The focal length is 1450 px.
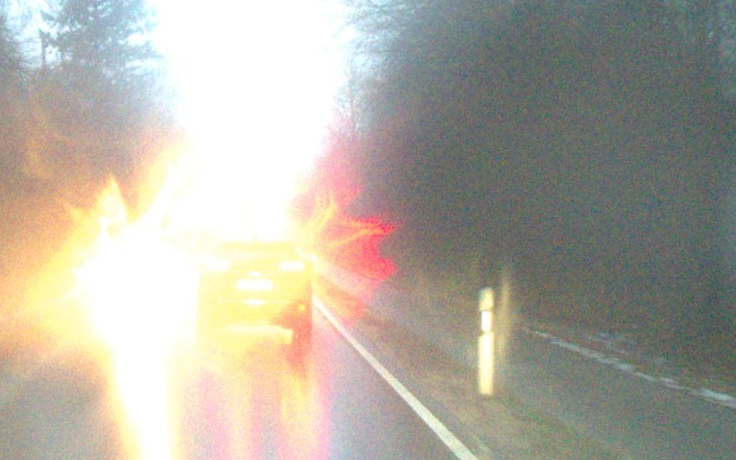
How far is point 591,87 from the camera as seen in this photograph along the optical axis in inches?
1505

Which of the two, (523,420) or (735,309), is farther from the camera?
(735,309)

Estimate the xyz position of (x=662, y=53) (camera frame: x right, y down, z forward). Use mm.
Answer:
(6427, -3677, 32066)

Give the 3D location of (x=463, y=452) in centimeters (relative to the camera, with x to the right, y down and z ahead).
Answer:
(70, 156, 1072)

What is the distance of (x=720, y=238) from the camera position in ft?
99.3

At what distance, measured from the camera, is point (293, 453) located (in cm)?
2076

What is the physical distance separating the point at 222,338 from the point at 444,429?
9.17 meters

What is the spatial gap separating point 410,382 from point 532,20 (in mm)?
25530

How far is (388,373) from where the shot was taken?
1716 centimetres

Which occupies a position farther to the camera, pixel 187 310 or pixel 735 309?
pixel 735 309

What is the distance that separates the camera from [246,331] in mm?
20857

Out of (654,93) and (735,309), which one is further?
(654,93)

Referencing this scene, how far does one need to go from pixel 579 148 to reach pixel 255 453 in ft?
89.9

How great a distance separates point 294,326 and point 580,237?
26575 millimetres

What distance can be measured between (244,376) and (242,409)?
1.50ft

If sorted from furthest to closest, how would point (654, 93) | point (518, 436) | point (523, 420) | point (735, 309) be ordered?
point (654, 93) → point (735, 309) → point (523, 420) → point (518, 436)

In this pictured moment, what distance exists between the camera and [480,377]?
1514cm

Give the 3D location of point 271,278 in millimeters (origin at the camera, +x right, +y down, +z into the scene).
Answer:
(-1393, 662, 20810)

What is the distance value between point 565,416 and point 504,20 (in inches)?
1072

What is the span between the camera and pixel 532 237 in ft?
49.5

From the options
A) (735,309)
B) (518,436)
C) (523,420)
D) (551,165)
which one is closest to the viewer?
(518,436)

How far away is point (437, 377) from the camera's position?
1717 cm

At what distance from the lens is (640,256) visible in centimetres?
3885
